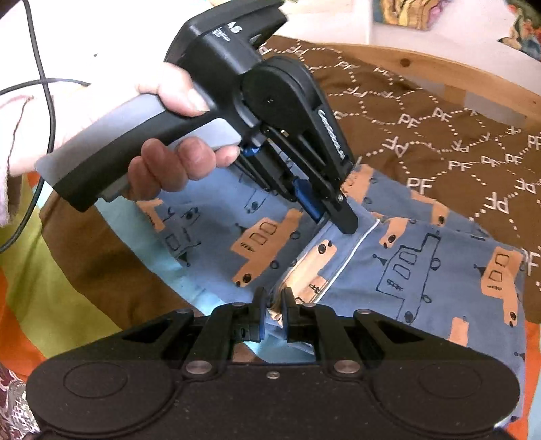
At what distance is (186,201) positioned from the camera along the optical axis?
0.262 metres

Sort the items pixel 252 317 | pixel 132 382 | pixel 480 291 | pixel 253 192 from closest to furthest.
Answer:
pixel 132 382
pixel 252 317
pixel 480 291
pixel 253 192

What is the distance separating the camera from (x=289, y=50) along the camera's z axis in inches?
15.63

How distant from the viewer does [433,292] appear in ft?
0.559

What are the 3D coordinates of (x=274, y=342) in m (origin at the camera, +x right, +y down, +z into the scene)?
(0.000, 0.079, 0.172)

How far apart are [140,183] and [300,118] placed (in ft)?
0.309

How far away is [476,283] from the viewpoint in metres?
0.161

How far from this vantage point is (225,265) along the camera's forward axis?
8.52 inches

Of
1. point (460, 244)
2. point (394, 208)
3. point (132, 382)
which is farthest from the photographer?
point (394, 208)

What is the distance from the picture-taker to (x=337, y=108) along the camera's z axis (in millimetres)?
334

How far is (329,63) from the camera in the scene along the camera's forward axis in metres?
0.378

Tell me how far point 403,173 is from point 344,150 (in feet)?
0.595

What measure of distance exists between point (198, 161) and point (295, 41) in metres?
0.451

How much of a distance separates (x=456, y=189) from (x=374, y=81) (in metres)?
0.258

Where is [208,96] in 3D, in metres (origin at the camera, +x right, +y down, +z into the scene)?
(-0.038, -0.079, 0.130)

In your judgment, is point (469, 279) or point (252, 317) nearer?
point (252, 317)

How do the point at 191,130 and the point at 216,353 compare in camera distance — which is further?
the point at 191,130

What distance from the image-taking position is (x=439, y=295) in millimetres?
167

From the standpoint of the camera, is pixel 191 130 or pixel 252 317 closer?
pixel 252 317

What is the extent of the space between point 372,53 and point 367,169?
0.329 metres

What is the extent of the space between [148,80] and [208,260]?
15.4cm

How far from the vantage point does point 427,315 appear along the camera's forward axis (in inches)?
6.29

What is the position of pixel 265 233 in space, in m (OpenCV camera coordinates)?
(-0.008, 0.000, 0.245)
